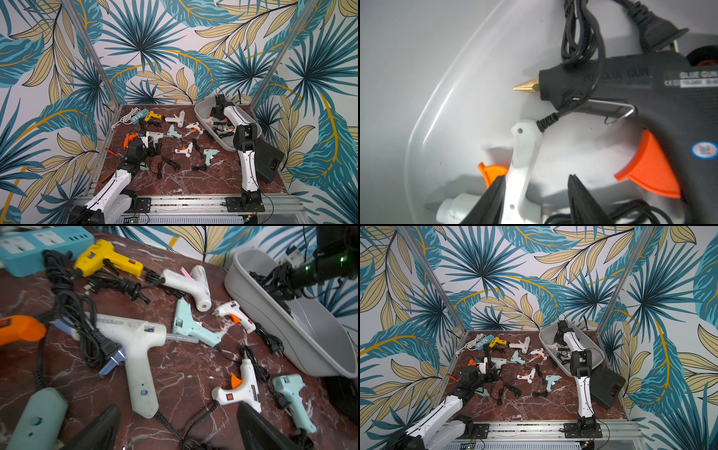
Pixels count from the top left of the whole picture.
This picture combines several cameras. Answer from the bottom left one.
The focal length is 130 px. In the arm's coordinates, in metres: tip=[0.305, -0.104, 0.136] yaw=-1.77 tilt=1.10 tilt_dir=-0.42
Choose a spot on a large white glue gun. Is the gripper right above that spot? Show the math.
Large white glue gun: pixel (135, 346)
Where the gripper would land: (150, 416)
Error right in the image ≈ -0.037 m
Error up in the image ≈ 0.088 m
Image right, in the arm's axes = (cos(yaw), sin(yaw)) = (cos(-1.77), sin(-1.77)) = (-0.198, -0.980)
Image up, in the arm's axes = (-sin(yaw), cos(yaw)) = (0.980, -0.198)
Move = error right × image right + error up × image up = -0.037 × (-0.198, -0.980) + 0.088 × (0.980, -0.198) = (0.094, 0.019) m
Goal = tip + move = (0.305, -0.104) + (0.094, 0.019) = (0.399, -0.085) m
Distance to move = √(0.094² + 0.019²) = 0.096 m
Lined up (within 0.02 m)? 0.096 ≥ 0.02, so no
